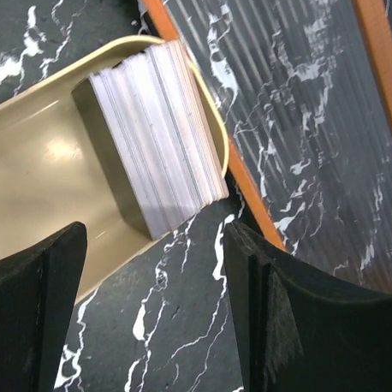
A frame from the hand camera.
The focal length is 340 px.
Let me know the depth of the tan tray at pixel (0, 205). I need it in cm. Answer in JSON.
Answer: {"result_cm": 18.9}
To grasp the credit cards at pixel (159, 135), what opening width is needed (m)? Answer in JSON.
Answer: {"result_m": 0.049}
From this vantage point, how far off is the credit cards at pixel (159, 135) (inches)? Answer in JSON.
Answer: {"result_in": 6.5}
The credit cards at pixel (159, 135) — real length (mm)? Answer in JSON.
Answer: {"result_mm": 83}
